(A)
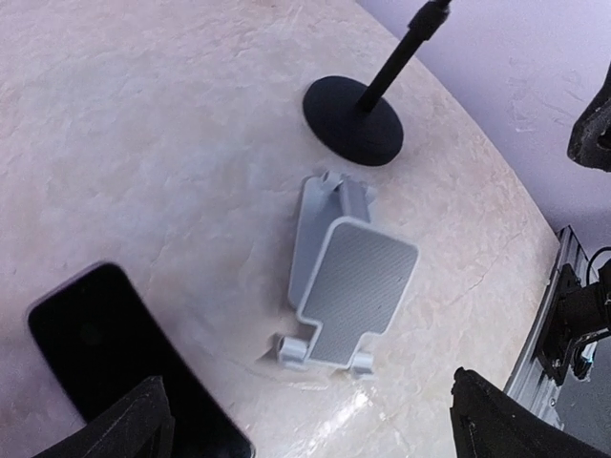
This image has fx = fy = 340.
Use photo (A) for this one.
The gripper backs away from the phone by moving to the right.
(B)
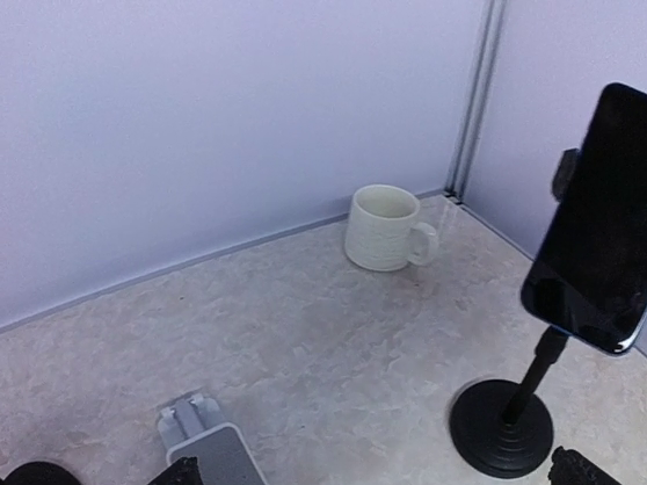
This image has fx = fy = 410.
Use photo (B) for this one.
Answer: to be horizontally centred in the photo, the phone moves left.
